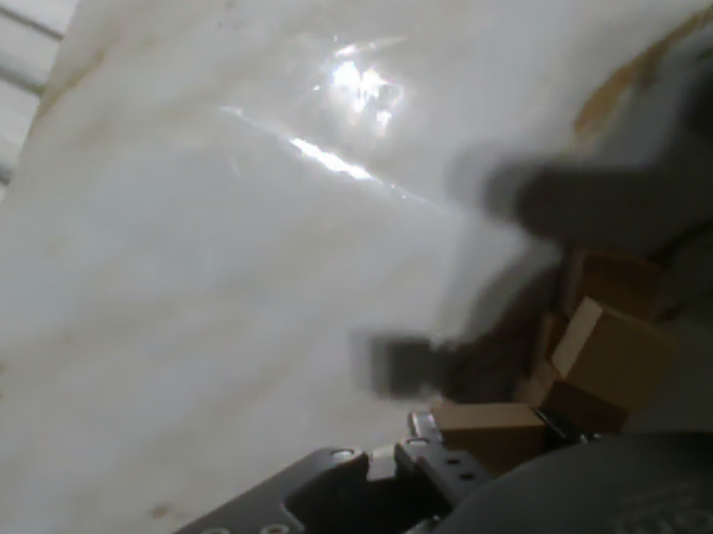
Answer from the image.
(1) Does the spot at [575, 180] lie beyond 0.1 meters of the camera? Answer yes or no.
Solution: yes
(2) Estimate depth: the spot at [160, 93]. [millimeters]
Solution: It's roughly 306 millimeters from the lens.
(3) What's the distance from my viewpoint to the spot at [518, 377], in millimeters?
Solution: About 312 millimeters from the camera.
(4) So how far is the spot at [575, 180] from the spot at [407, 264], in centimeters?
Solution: My estimate is 8.0 centimeters.
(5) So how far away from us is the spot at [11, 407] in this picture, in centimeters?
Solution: The camera is 33.7 centimeters from the spot at [11, 407].
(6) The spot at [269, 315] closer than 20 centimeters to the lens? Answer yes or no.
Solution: no
